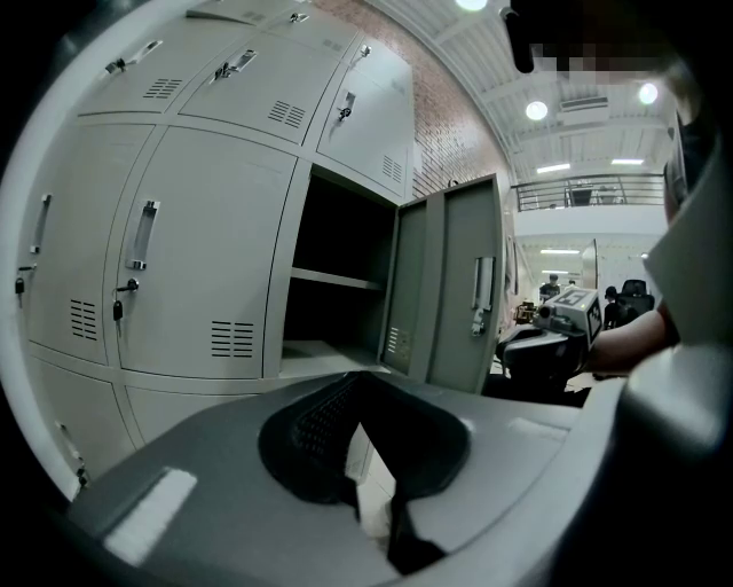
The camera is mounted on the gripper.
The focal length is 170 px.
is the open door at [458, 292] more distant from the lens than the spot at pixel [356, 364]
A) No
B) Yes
A
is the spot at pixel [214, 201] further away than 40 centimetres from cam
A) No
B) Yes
A
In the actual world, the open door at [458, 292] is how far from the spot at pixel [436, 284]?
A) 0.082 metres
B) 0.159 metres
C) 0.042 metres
C
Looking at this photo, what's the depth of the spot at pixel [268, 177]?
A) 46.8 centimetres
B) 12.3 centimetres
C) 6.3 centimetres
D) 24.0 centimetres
D
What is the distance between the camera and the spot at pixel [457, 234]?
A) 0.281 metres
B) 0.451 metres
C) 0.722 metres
A
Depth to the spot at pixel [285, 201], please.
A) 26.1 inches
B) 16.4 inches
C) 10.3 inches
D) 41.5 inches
C
